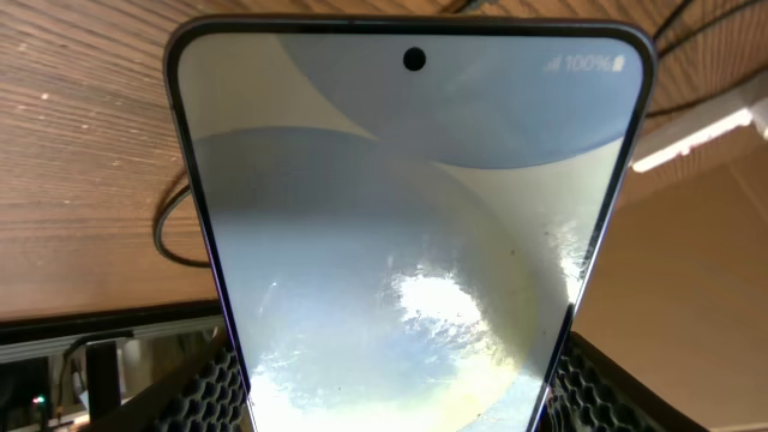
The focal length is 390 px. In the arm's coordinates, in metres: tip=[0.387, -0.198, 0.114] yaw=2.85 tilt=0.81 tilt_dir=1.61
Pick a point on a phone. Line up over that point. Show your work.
Phone: pixel (406, 144)
Where the gripper would land: (381, 354)
Gap right in the picture ≈ 0.015 m
Gap up in the picture ≈ 0.043 m
Picture right, in the arm's axes = (cos(yaw), sin(yaw)) = (cos(2.85), sin(2.85)) = (-0.958, 0.287)
Picture up, in the arm's axes = (-sin(yaw), cos(yaw)) = (-0.287, -0.958)
Move = gap right · picture right + gap up · picture up = 0.015 · (-0.958, 0.287) + 0.043 · (-0.287, -0.958) = (-0.027, -0.037) m
Goal = tip + move = (0.387, -0.198) + (-0.027, -0.037) = (0.360, -0.235) m
Distance to move = √((-0.027)² + (-0.037)²) = 0.046 m
Lined up to begin with (within 0.02 m)? 0.046 ≥ 0.02, so no
